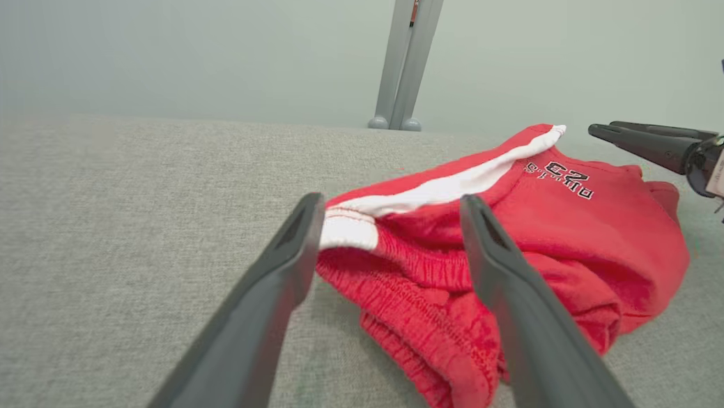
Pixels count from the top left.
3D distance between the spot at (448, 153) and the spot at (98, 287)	26.9 centimeters
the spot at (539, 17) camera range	56.5 centimeters
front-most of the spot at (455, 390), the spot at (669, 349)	The spot at (455, 390)
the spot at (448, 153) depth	31.5 centimeters
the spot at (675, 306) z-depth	19.9 centimeters
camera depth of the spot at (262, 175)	24.0 centimeters
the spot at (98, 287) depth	15.9 centimeters
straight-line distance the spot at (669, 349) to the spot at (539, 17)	58.6 centimeters
